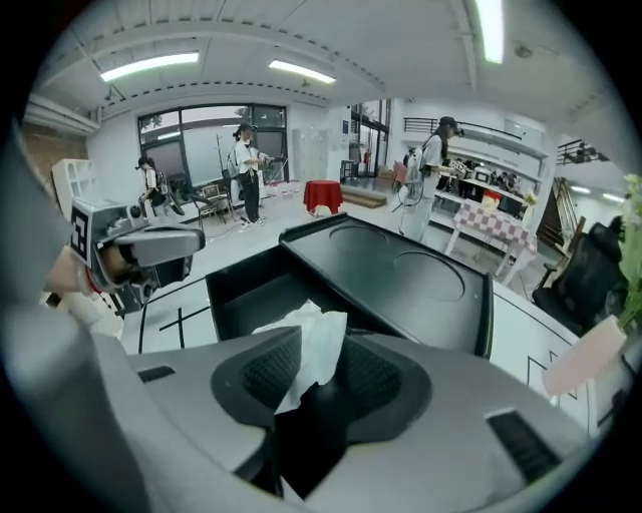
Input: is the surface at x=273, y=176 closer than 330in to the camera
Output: Yes.
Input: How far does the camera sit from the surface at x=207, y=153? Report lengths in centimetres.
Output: About 264.5cm.
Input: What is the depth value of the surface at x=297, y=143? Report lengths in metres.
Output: About 3.421m.
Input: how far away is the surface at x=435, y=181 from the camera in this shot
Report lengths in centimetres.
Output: About 127.1cm.
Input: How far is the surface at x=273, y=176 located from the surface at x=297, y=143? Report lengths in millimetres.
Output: About 1135mm.
